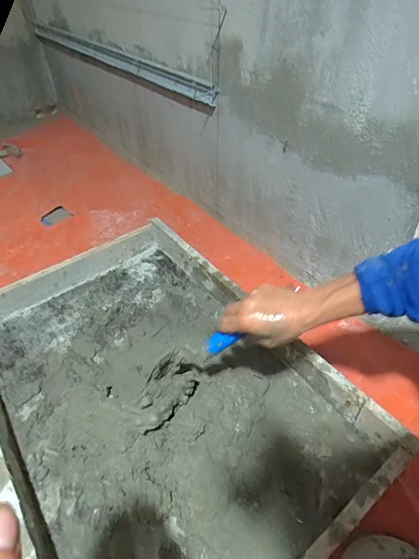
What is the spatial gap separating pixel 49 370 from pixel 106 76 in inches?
44.59

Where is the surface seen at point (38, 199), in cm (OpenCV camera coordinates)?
(-58.7, -27.3, 120.3)

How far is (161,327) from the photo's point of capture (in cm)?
78.4

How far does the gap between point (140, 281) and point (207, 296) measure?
7.03 inches

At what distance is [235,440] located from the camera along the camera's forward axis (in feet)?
1.922

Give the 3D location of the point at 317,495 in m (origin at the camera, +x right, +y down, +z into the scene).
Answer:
(0.162, 0.326, 0.528)

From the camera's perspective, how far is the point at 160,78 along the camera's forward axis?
1.023 m

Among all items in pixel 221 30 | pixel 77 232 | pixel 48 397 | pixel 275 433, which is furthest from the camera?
pixel 77 232

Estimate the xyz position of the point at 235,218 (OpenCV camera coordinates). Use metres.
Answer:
(0.075, -0.178, 1.028)

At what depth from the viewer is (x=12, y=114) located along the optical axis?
1789mm

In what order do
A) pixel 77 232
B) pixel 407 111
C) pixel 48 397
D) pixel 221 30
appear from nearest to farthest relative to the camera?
pixel 407 111
pixel 48 397
pixel 221 30
pixel 77 232

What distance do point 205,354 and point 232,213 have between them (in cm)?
59.8

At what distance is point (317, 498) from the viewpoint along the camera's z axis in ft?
1.725

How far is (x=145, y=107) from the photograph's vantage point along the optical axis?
119.8cm

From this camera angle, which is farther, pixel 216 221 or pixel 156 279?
pixel 216 221

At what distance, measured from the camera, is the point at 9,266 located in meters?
0.966

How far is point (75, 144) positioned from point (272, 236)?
1.072m

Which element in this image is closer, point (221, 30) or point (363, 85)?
point (363, 85)

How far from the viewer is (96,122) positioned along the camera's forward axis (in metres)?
1.581

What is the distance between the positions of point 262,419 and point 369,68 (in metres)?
0.606

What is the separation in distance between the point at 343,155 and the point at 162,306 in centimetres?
49.6

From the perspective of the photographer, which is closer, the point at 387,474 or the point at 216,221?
the point at 387,474

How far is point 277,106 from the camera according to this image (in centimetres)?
73.4
